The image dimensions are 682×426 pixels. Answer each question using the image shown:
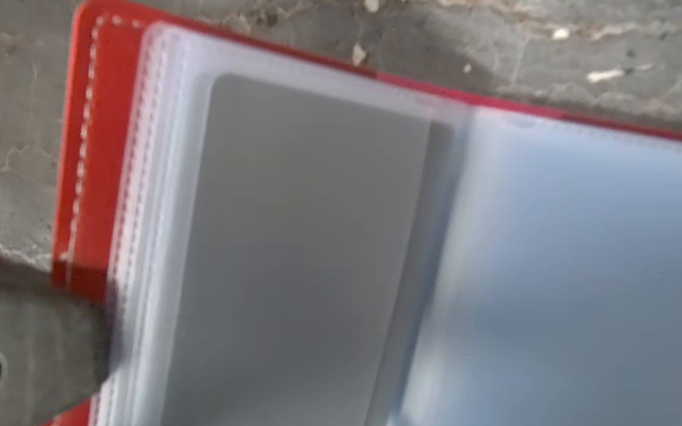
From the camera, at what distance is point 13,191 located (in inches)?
6.57

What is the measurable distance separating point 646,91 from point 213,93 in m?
0.09

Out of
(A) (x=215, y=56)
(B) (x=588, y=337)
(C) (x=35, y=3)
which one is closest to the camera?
(A) (x=215, y=56)

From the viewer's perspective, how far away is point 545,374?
111 millimetres

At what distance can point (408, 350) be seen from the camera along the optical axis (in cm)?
11.8

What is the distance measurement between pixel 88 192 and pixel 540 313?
91mm

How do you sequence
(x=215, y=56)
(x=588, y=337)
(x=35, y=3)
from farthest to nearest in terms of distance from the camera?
(x=35, y=3) → (x=588, y=337) → (x=215, y=56)

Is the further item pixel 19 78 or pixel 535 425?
pixel 19 78

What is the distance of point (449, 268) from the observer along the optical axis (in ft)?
0.38

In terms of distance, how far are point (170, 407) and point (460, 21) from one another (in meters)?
0.10

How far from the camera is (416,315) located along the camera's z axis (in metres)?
0.12

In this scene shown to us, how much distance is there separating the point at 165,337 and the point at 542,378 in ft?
0.25

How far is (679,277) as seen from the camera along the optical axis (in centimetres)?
10.2

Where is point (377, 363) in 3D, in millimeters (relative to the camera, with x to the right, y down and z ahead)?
(7, 31, 113)

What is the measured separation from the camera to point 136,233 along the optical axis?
8.1 cm

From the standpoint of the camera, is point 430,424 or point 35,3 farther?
point 35,3

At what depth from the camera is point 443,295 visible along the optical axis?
0.12 metres

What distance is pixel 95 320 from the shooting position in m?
0.08

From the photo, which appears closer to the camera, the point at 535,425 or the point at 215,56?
the point at 215,56

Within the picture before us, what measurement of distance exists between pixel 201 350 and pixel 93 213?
0.094 ft

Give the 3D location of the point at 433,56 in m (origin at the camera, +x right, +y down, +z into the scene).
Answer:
(0.021, -0.034, 0.120)

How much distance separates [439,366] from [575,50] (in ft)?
0.23

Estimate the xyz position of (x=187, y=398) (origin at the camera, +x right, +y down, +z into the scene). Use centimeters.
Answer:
(-2.8, 3.1, 8.8)
